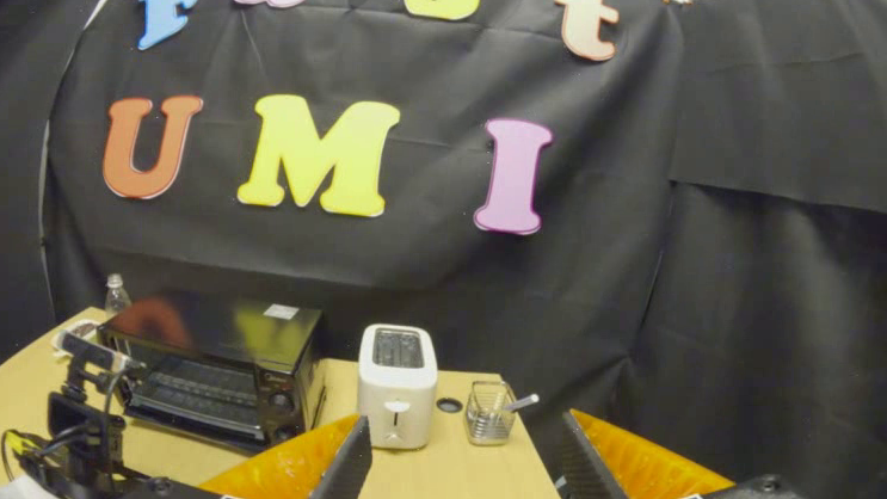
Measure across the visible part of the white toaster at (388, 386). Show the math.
True span ≈ 10.9 cm
Edge pixels: (358, 386), (436, 386)
Span in pixels = 436 - 358 = 78 px
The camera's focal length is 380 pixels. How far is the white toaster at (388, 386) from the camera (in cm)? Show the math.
Distance = focal length · true span / span in pixels = 380 · 10.9 / 78 = 53.1 cm
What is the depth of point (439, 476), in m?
0.486
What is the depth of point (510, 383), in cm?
93.0
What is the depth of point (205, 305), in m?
0.561
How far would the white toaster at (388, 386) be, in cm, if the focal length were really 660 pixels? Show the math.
Distance = focal length · true span / span in pixels = 660 · 10.9 / 78 = 92.2 cm
